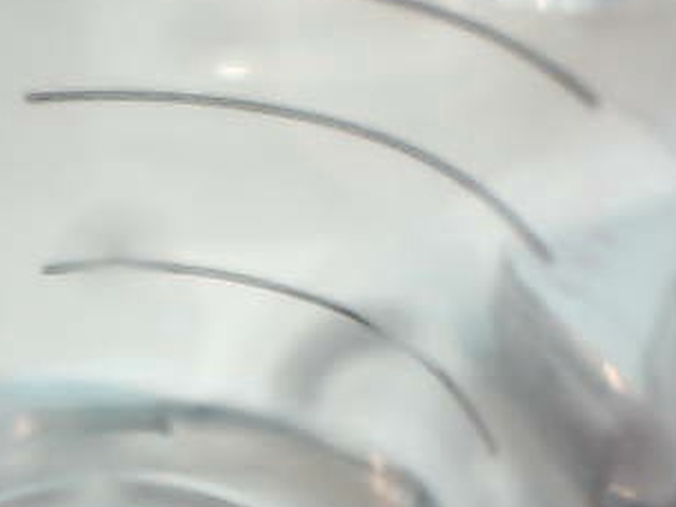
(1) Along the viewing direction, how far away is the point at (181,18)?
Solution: 31.2 cm.
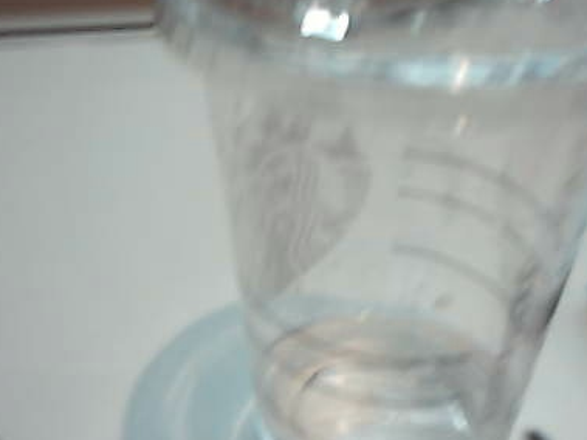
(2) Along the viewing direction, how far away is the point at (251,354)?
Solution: 24.9 cm.
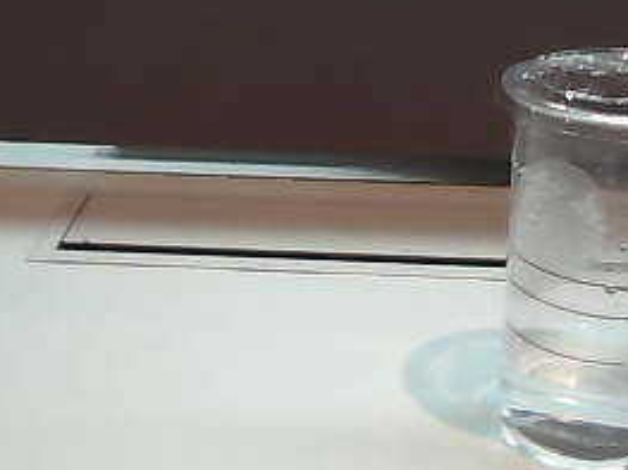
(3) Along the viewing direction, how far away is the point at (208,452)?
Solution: 43.5 cm.
